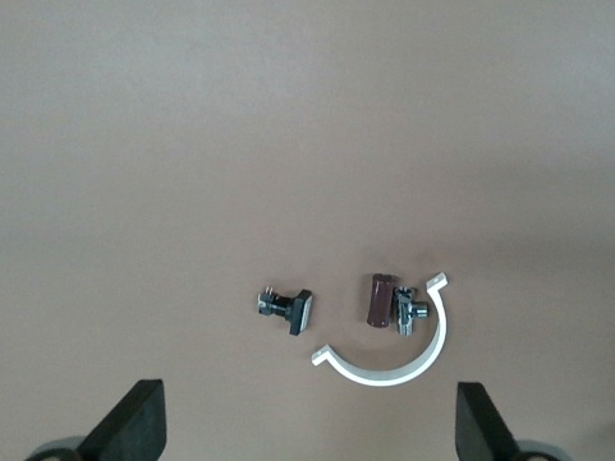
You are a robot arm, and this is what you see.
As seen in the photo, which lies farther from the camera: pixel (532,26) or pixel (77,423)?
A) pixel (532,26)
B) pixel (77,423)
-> B)
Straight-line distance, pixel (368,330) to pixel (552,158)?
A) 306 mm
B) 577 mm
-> A)
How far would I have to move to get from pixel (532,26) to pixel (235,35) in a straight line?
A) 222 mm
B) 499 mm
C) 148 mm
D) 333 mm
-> D)
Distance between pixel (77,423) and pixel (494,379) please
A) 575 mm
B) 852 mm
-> A)
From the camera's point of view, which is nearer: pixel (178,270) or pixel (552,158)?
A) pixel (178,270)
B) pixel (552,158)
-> B)
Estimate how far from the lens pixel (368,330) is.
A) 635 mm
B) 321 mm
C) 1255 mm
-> A)
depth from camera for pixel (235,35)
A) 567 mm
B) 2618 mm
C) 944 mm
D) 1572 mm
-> A)
